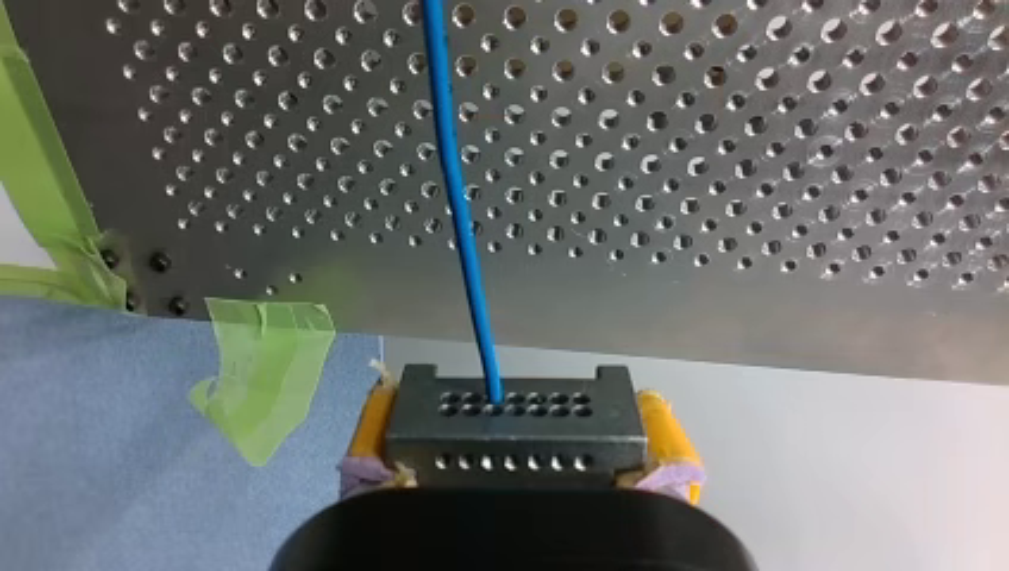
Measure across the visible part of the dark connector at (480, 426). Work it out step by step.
Real size ≈ 4.0 cm
Edges: (386, 425), (641, 428)
Size in pixels = sqrt((641 - 386)^2 + (428 - 425)^2) = 255 px
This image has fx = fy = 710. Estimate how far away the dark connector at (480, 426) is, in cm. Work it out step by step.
Depth = focal length * real size / size in pixels = 710 * 4.0 / 255 = 11.1 cm
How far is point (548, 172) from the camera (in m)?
0.324
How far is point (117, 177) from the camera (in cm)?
35.5
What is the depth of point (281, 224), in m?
0.362
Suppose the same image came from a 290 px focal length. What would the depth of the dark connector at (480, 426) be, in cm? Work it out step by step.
Depth = focal length * real size / size in pixels = 290 * 4.0 / 255 = 4.5 cm
